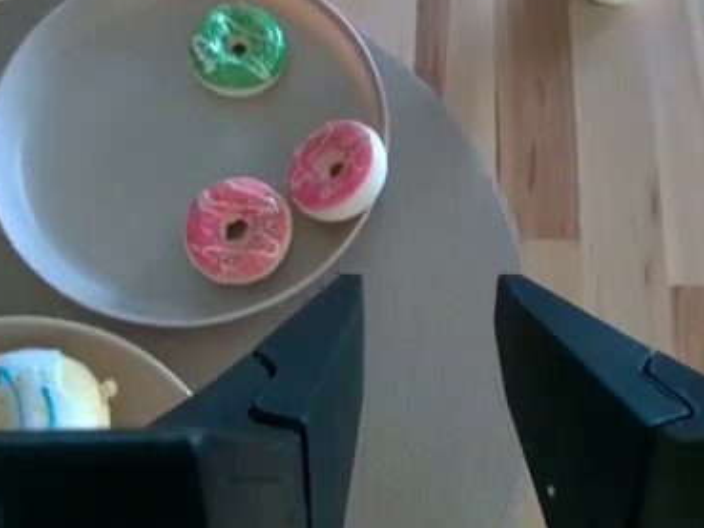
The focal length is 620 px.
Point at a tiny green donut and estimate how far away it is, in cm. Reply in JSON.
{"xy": [241, 50], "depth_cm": 31.6}
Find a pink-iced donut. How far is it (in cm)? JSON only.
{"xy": [241, 225], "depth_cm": 28.8}
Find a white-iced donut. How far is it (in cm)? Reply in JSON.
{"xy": [29, 389], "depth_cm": 22.5}
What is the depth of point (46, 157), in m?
0.296
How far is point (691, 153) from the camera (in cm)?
32.5
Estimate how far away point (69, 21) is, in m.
0.315
